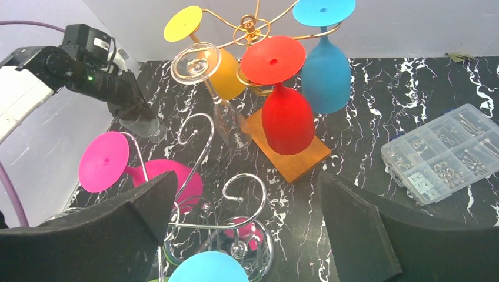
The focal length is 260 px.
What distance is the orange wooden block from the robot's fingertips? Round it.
44 centimetres

